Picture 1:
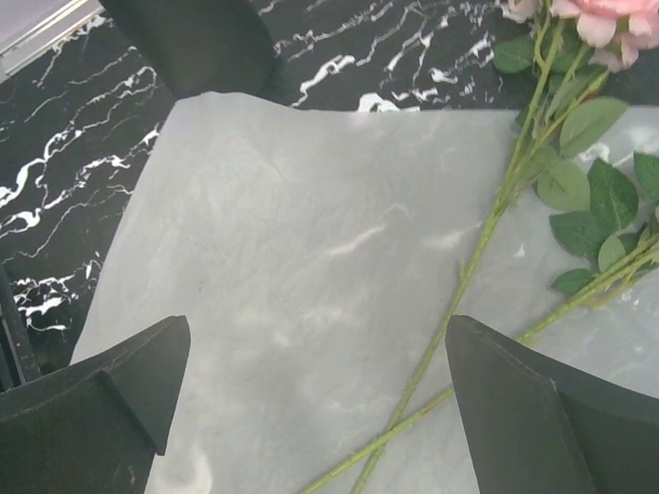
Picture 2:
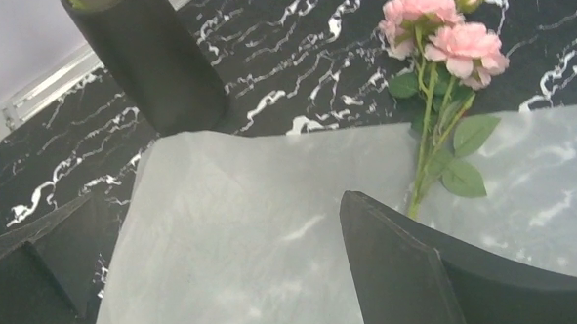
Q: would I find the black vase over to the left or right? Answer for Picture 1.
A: left
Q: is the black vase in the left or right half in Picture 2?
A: left
